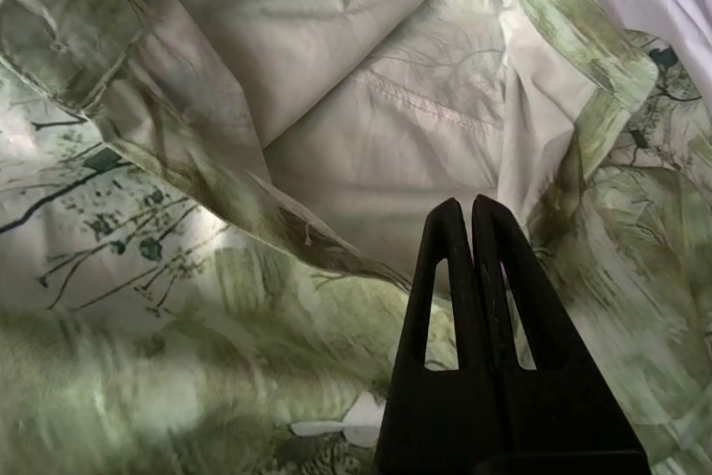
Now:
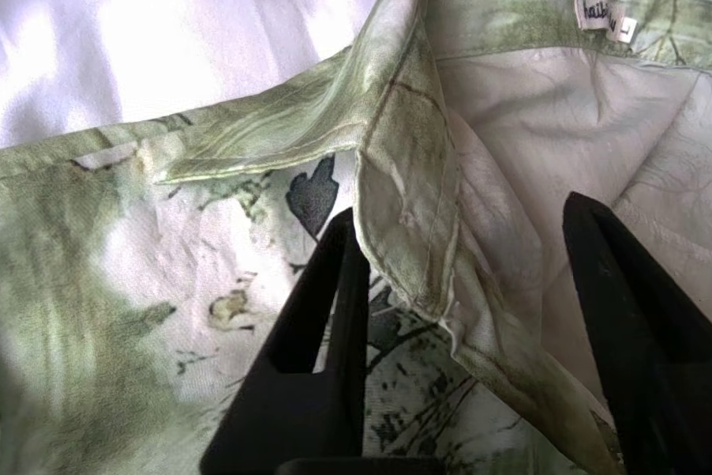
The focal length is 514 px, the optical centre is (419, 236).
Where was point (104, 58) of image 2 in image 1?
out of view
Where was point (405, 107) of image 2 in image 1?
out of view
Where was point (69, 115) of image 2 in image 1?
out of view
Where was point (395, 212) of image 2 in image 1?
[43, 40]
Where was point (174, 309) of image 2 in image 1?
out of view
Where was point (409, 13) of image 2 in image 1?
out of view
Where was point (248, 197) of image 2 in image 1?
out of view
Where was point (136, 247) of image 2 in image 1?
out of view
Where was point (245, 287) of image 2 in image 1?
out of view
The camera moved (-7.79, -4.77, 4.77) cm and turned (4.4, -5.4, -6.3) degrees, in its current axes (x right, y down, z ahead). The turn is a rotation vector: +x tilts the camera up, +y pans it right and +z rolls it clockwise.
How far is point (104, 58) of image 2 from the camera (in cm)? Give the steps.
Same point in image 1: out of view, so can't triangulate
Depth ≈ 15.2 cm
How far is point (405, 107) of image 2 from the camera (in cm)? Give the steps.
Same point in image 1: out of view, so can't triangulate
Depth ≈ 12.1 cm
